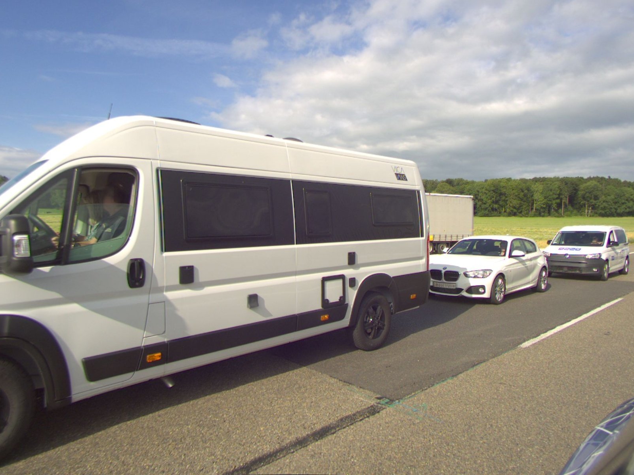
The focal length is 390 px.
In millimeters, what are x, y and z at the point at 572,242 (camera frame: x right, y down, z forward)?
(9503, 165, 15318)

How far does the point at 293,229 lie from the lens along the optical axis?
4081mm

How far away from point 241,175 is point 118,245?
1216mm

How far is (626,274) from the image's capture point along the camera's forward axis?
14438 millimetres

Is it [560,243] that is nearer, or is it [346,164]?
[346,164]

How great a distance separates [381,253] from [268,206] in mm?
1841

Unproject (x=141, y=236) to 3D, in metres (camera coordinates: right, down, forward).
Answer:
(-1.38, -0.01, 3.00)

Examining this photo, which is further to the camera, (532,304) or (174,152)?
(532,304)

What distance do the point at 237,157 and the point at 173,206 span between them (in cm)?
82

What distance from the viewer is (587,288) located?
10.7 meters

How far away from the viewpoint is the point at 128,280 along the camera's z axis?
2.92 m

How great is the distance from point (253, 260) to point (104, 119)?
5.57 ft

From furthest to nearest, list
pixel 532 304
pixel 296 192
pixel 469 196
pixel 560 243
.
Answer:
pixel 469 196, pixel 560 243, pixel 532 304, pixel 296 192

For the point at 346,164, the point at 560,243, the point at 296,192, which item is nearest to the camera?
the point at 296,192

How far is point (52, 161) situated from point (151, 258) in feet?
3.12

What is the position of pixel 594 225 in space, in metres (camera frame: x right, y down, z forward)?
(9.62, -0.39, 14.32)

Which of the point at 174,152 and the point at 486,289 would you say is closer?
the point at 174,152

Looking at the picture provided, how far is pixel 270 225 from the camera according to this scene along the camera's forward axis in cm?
386

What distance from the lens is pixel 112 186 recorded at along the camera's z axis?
2.71 meters

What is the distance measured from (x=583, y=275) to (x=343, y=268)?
507 inches

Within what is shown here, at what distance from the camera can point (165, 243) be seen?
3103 mm

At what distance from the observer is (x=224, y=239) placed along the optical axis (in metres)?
3.45

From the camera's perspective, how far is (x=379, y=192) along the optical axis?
5113 millimetres
